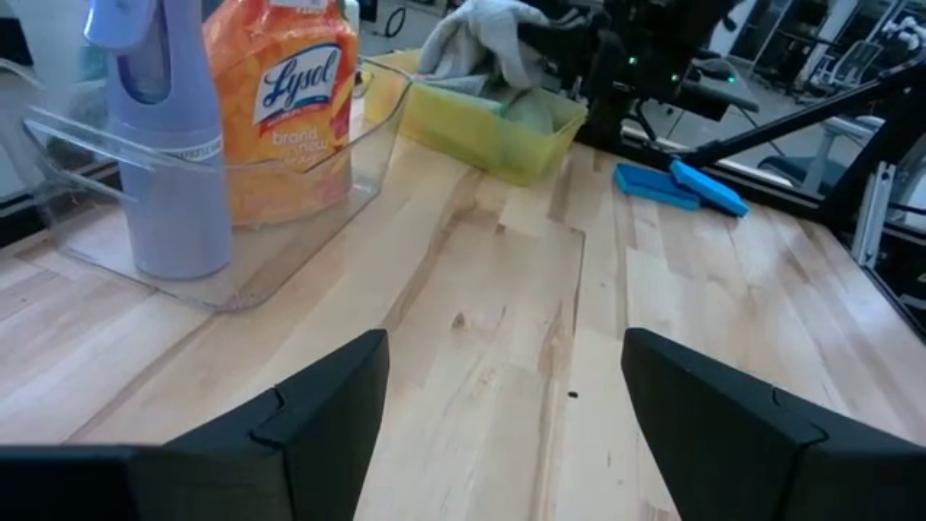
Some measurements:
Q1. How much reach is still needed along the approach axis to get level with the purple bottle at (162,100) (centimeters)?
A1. 15.2cm

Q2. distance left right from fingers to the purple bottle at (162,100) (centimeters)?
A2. left: 16.5cm

